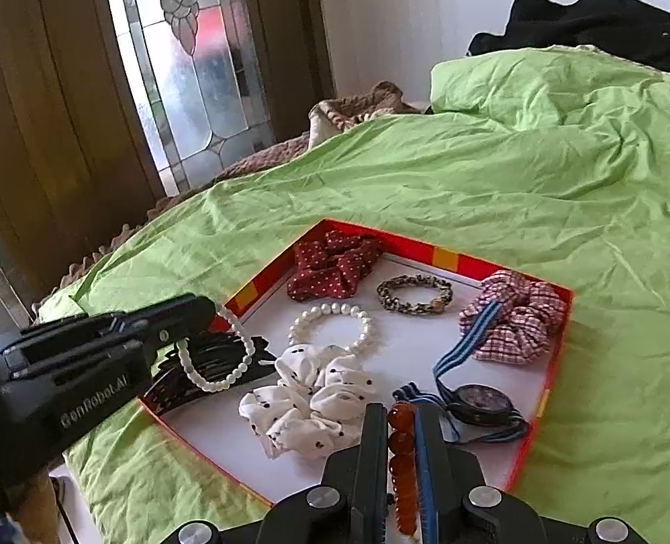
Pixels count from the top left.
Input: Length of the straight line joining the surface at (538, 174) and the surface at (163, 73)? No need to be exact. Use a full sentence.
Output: The straight-line distance between the surface at (538, 174) and the surface at (163, 73) is 0.87 m.
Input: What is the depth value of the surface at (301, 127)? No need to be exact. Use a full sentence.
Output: From where the picture was taken, the surface at (301, 127) is about 1.20 m away.
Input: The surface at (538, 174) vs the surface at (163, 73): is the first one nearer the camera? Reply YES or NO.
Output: YES
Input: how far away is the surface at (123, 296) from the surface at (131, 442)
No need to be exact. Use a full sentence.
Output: A string stretched from the surface at (131, 442) to the surface at (123, 296) would measure 0.22 m.
